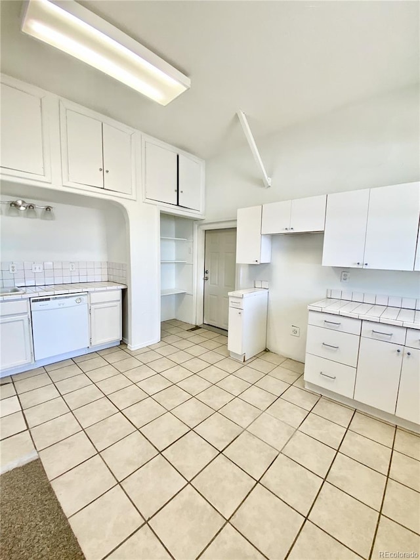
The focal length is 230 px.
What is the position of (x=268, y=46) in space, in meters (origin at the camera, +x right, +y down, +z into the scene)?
(0.45, -1.80, 1.75)

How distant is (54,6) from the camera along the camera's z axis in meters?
1.41

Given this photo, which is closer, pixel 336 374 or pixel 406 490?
pixel 406 490

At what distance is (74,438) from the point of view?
5.70 ft

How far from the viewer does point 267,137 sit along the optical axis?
3049mm

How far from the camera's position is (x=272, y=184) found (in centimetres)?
310

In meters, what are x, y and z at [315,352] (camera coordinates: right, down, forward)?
(1.08, 0.74, 2.32)

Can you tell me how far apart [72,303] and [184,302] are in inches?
85.3

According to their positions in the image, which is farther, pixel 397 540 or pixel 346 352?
pixel 346 352

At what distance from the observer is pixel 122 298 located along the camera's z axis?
11.3 ft

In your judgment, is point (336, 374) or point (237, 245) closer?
point (336, 374)

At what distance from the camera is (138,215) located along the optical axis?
310cm

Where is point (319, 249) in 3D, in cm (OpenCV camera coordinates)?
(134, -37, 276)

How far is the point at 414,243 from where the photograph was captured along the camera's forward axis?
1.92 m

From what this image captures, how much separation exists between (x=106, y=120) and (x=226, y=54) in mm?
1610

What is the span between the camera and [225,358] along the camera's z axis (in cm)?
311

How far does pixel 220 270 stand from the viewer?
411 centimetres

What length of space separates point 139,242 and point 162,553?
9.39ft

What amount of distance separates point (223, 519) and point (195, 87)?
328 centimetres

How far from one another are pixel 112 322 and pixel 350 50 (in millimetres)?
3761

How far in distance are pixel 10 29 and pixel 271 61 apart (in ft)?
6.43

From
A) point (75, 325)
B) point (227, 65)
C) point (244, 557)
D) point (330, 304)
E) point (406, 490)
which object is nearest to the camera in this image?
point (244, 557)

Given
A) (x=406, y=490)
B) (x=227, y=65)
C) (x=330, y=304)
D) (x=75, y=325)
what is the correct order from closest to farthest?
(x=406, y=490), (x=227, y=65), (x=330, y=304), (x=75, y=325)
